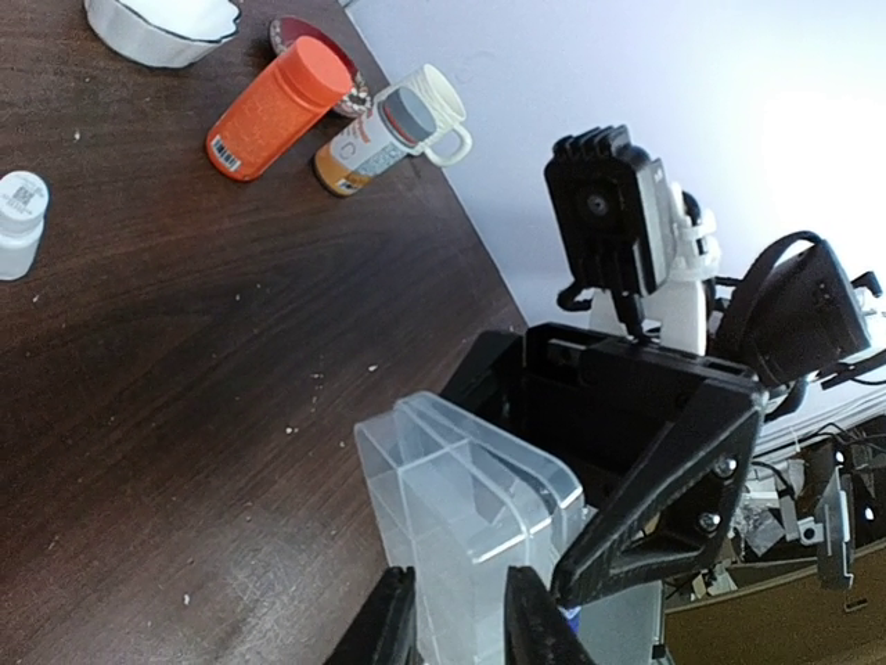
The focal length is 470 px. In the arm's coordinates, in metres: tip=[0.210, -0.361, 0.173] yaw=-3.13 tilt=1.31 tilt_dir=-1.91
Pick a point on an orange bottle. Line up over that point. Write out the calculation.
Orange bottle: at (306, 82)
Where the gripper would land: (460, 588)
Offset right in the image ≈ -0.079 m
Offset up in the image ≈ 0.263 m
Image right, in the arm's axes = (cos(yaw), sin(yaw)) = (cos(-3.13), sin(-3.13)) = (-1.000, -0.012)
Image up, in the arm's axes = (-sin(yaw), cos(yaw)) = (0.012, -1.000)
Move = offset right × image right + offset up × image up = -0.079 × (-1.000, -0.012) + 0.263 × (0.012, -1.000) = (0.082, -0.262) m
New position = tip + move = (0.210, -0.361) + (0.082, -0.262) = (0.292, -0.623) m
Length of the move = √(0.082² + (-0.262)²) = 0.275 m
Lined up before moving (within 0.02 m)? 0.275 ≥ 0.02, so no
